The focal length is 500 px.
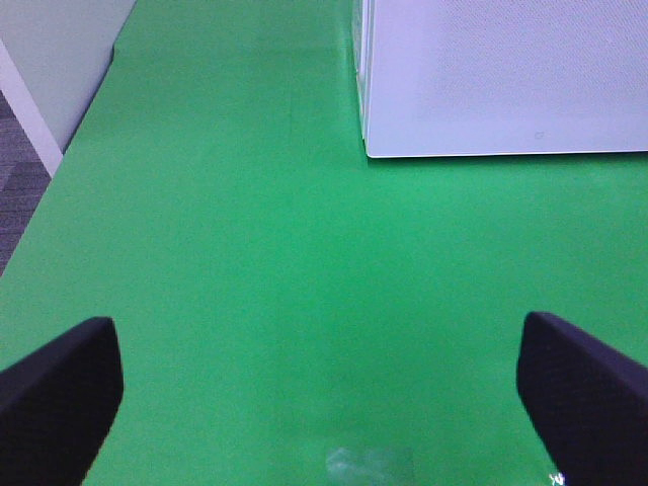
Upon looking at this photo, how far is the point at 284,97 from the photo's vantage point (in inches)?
25.79

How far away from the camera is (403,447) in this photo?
1.151 ft

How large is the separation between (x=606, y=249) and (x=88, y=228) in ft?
1.64

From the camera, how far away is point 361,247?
0.47 meters

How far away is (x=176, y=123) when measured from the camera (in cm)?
62.4

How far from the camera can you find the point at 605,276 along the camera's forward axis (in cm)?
44.2

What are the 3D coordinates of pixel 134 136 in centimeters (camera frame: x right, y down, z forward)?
(-22.8, -10.3, 61.0)

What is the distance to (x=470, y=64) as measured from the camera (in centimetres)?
46.6

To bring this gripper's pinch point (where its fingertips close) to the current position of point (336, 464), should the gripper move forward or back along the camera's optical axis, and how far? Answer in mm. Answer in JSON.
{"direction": "forward", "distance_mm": 224}

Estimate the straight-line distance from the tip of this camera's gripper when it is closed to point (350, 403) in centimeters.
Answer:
27.4

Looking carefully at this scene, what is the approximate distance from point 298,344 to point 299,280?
0.209 feet

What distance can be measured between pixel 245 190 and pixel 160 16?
465mm

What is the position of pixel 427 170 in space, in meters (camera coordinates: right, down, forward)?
(0.115, -0.055, 0.545)

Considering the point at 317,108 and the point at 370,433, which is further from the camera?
the point at 317,108

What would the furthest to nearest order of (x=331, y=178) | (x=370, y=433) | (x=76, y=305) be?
(x=331, y=178) → (x=76, y=305) → (x=370, y=433)

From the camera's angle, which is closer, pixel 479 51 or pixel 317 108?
pixel 479 51

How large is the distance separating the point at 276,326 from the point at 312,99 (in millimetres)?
337

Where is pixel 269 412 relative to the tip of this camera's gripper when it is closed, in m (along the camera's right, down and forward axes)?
(-0.039, 0.110, 0.250)

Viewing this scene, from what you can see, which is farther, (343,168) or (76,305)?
(343,168)

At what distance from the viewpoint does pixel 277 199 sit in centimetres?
52.4

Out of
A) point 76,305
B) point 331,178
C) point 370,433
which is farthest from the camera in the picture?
point 331,178

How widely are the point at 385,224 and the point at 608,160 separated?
26.1 centimetres

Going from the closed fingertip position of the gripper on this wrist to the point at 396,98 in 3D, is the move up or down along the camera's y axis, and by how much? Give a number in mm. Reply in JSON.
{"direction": "up", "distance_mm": 150}

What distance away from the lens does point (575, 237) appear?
474 millimetres

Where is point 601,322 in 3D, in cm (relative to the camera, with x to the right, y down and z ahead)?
(22.8, 8.3, 41.2)

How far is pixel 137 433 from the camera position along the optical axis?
14.34 inches

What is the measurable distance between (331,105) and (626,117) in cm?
32.5
